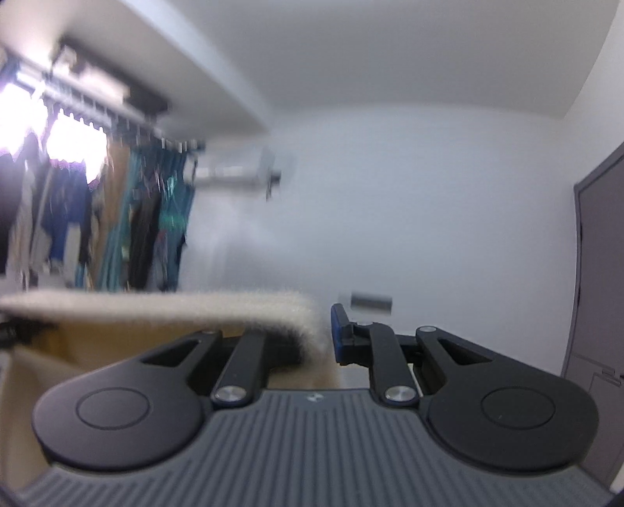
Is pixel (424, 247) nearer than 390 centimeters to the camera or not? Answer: yep
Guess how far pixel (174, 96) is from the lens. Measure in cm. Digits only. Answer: 143
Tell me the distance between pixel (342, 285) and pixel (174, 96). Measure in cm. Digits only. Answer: 154
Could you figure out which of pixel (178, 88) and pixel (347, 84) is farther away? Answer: pixel (347, 84)
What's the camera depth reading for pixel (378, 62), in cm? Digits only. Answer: 137
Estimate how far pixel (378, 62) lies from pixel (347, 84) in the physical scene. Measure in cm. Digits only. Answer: 29
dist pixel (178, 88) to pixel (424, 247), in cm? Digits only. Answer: 169
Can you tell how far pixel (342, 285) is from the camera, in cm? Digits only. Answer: 169
